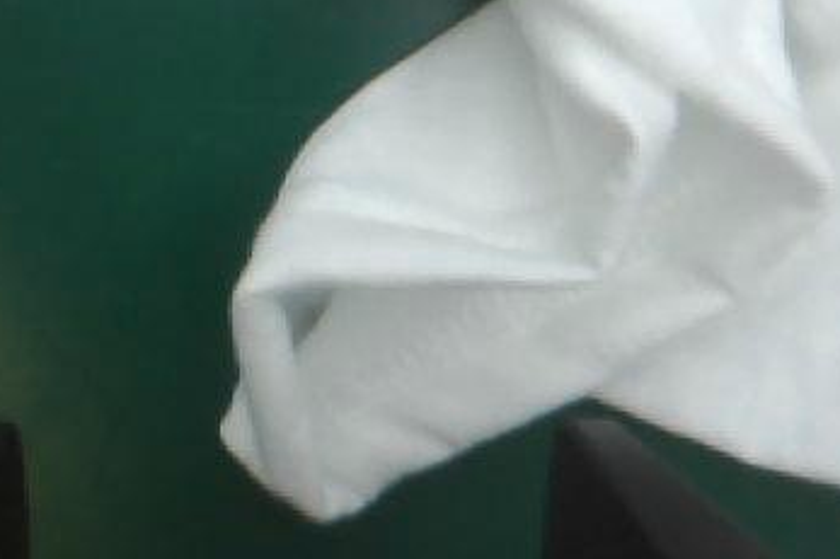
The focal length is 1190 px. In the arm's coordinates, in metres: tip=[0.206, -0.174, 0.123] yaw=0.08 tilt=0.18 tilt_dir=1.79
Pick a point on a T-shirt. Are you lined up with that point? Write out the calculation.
T-shirt: pixel (533, 255)
Spot straight below the gripper: (301, 376)
Error right in the image: about 0.030 m
Error up in the image: about 0.017 m
Image right, in the arm's axes = (cos(yaw), sin(yaw)) = (cos(0.08), sin(0.08)) = (0.997, 0.080)
Image up, in the arm's axes = (-sin(yaw), cos(yaw)) = (-0.080, 0.997)
Move = error right * image right + error up * image up = 0.030 * (0.997, 0.080) + 0.017 * (-0.080, 0.997) = (0.029, 0.019) m
New position = tip + move = (0.206, -0.174) + (0.029, 0.019) = (0.235, -0.155) m
Length of the move = sqrt(0.029^2 + 0.019^2) = 0.035 m
Lined up (within 0.02 m)? 0.035 >= 0.02, so no
